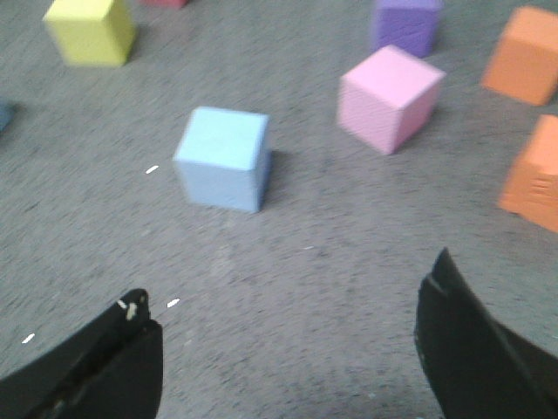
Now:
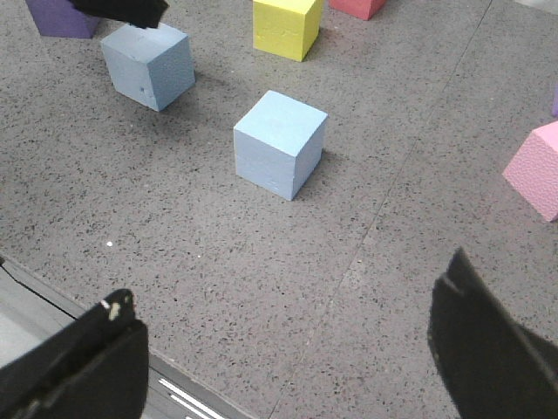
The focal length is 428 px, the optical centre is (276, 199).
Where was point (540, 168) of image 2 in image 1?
[362, 108]
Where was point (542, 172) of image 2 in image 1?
[365, 111]
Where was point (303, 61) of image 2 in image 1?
[126, 63]
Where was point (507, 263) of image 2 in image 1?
[356, 205]
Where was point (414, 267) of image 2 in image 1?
[273, 237]
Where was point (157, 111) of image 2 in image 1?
out of view
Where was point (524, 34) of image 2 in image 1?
out of view
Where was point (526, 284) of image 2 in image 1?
[376, 219]
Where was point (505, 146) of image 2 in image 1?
[336, 95]
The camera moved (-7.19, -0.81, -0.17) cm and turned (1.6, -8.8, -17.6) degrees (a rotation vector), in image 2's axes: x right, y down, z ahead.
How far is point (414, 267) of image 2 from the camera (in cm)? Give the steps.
In image 1: (273, 237)
Lens distortion: small
Corrected for the turn = (273, 237) rotated by (-1.6, 8.8, 17.6) degrees = (325, 257)
Parallax in x = 325 - 414 = -89 px
Pixels from centre = 325 - 276 = 49 px
Depth = (focal length * move right - pixels from centre * move ahead) / parallax = (428 * (-7.19) - 49 * (-0.17)) / (-89) = (-3077.32 - (-8.33)) / (-89) = -3068.99 / (-89) = 34.5 cm
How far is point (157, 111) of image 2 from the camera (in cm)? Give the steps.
In image 1: out of view, so can't triangulate
Depth ≈ 44.6 cm
